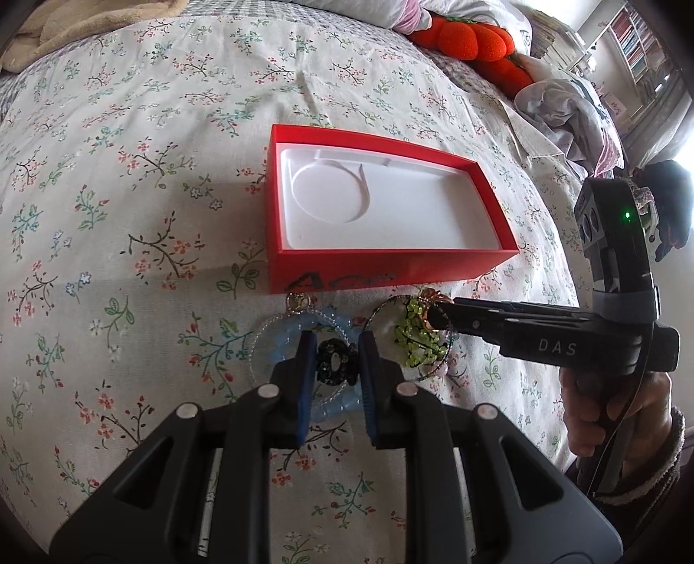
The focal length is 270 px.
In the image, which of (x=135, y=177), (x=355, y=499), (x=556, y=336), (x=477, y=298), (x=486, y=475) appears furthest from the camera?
(x=477, y=298)

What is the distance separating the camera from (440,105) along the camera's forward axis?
0.362 metres

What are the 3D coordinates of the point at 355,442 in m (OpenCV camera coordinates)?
(0.013, 0.105, 0.143)

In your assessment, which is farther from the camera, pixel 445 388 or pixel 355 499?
pixel 445 388

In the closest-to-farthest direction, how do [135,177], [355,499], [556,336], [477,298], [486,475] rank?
[486,475]
[556,336]
[355,499]
[135,177]
[477,298]

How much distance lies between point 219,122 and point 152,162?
0.227 ft

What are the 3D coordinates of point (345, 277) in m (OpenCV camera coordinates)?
(0.006, 0.002, 0.154)

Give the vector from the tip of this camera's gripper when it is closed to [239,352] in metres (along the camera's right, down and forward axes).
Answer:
(-0.056, 0.011, 0.015)

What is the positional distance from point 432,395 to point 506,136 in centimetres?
56.1

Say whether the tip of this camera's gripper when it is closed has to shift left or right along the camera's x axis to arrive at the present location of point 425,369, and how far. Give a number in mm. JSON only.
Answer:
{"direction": "right", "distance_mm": 64}

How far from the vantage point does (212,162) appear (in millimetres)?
178

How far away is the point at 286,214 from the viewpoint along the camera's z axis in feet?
0.479

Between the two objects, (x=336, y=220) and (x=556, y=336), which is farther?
(x=336, y=220)

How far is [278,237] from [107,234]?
5.12 inches

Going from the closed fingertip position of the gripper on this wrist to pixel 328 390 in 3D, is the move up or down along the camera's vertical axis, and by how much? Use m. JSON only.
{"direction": "down", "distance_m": 0.037}

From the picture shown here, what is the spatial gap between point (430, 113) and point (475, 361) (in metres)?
0.373

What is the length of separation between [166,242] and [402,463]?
21.4 centimetres

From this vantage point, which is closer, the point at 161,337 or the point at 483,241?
the point at 161,337

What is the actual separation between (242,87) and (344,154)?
20.0 centimetres

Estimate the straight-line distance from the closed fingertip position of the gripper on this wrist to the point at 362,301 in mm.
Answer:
54

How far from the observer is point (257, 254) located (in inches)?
6.77

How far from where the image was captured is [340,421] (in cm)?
14.8

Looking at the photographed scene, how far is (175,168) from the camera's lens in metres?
0.166

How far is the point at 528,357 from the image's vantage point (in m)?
0.096

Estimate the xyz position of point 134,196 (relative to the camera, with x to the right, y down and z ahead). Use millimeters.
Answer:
(-146, -56, 148)

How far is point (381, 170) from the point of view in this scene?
18.5cm

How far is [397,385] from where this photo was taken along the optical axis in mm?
77
